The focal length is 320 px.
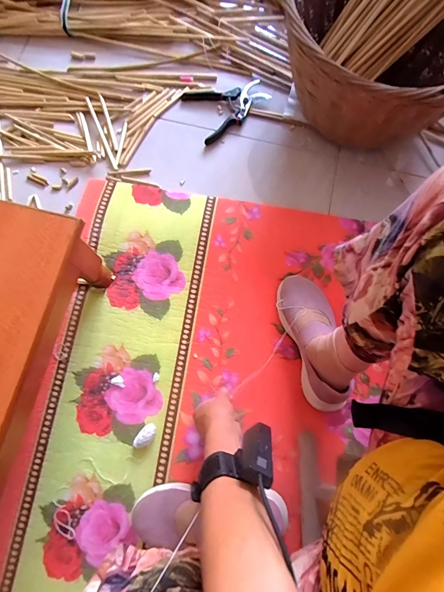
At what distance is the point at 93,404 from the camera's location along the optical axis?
0.589 m

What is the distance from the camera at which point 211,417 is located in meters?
0.458

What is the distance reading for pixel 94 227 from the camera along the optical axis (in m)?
0.648

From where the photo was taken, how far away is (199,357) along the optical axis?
2.007ft

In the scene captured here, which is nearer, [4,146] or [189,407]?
[189,407]

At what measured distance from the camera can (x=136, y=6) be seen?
75.2 centimetres

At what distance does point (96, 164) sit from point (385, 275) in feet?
2.075

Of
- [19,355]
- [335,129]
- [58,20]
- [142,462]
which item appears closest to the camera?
[19,355]

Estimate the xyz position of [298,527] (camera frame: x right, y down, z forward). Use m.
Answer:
(0.132, 0.398, 0.551)

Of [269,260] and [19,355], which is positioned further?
[269,260]

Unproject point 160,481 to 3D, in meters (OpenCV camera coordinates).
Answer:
(-0.108, 0.327, 0.563)

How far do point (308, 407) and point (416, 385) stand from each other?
0.329m

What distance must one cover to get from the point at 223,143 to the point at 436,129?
502 millimetres

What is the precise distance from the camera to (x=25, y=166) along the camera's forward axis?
68.6 cm

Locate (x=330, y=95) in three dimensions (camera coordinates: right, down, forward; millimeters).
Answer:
(185, -342, 547)

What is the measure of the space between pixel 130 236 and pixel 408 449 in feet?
1.864

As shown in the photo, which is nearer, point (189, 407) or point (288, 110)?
point (189, 407)

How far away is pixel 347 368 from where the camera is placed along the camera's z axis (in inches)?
18.64

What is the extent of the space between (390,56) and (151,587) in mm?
1108

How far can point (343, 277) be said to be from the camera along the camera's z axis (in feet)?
1.334

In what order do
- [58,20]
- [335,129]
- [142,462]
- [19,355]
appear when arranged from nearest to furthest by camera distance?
[19,355], [142,462], [335,129], [58,20]

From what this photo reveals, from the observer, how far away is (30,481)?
558 millimetres

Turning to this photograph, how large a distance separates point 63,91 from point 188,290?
530 millimetres
